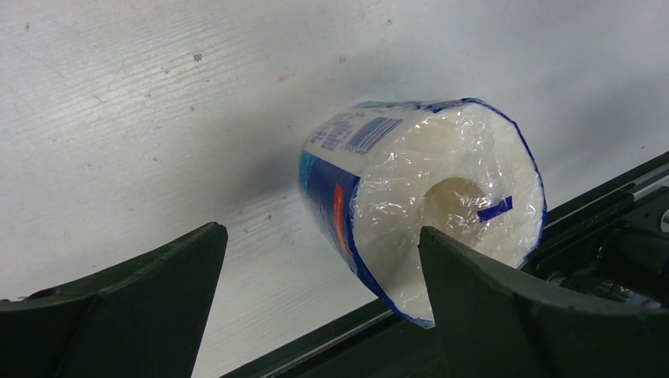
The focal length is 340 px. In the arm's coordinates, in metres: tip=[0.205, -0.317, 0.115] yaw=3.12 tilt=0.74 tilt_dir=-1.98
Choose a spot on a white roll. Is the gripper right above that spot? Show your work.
White roll: pixel (412, 164)
Going straight down, the gripper lands at: (280, 187)
Error right in the image ≈ 0.037 m
Error up in the image ≈ 0.030 m
Image right, in the arm's axes = (cos(yaw), sin(yaw)) = (cos(3.12), sin(3.12)) = (-1.000, 0.022)
Image up, in the arm's axes = (-sin(yaw), cos(yaw)) = (-0.022, -1.000)
Move = error right · image right + error up · image up = 0.037 · (-1.000, 0.022) + 0.030 · (-0.022, -1.000) = (-0.038, -0.029) m
New position = tip + move = (0.205, -0.317) + (-0.038, -0.029) = (0.167, -0.346) m
Length of the move = √((-0.038)² + (-0.029)²) = 0.048 m
Lined up (within 0.02 m)? 0.048 ≥ 0.02, so no
